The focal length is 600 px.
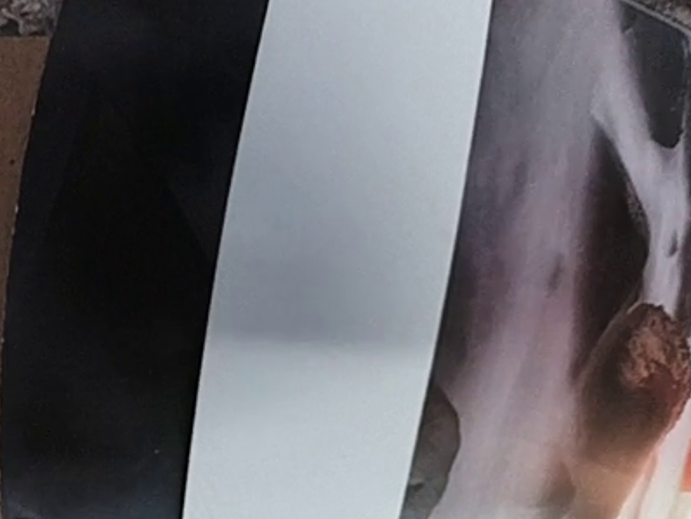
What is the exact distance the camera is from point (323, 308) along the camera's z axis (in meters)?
0.125

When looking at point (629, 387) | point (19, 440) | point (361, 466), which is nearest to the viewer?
point (19, 440)

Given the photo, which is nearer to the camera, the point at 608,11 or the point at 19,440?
the point at 19,440

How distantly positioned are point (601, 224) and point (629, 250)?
0.012 metres

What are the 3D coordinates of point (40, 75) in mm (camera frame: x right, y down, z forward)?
(-61, -37, 106)

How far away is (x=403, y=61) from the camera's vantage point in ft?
0.412

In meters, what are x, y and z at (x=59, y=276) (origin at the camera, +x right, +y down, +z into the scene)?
(-0.057, 0.003, 0.109)

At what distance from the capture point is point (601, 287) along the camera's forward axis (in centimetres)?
14.4

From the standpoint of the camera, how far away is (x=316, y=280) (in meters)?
0.124

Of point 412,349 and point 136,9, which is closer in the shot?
point 136,9

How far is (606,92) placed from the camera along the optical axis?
140mm

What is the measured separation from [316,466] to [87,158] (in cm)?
8.2

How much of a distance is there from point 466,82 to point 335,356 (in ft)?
0.222

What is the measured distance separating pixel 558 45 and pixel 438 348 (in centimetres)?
8.0

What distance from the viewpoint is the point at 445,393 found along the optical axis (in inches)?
5.30

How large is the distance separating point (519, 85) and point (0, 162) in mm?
116

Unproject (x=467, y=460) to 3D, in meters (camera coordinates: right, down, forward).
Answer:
(0.030, 0.049, 0.138)

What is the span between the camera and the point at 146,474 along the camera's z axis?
117 millimetres

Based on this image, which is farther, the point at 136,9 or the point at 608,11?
the point at 608,11

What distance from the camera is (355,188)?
125 millimetres

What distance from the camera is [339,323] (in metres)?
0.126

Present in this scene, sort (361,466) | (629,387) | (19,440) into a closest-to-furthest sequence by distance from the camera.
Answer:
(19,440) < (361,466) < (629,387)

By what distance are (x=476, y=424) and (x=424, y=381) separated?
1.9cm
